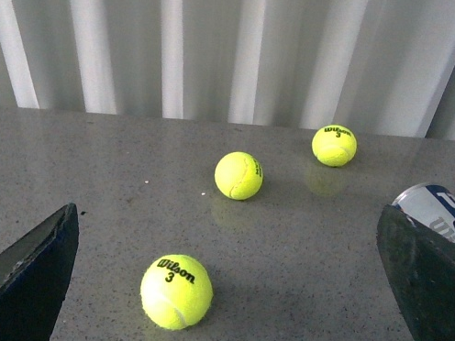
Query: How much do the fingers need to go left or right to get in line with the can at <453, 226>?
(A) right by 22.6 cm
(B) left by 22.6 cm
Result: (A)
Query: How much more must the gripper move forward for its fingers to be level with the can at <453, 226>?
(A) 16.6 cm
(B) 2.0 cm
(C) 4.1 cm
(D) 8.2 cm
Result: (A)
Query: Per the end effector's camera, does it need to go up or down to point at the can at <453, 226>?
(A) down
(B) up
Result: (A)
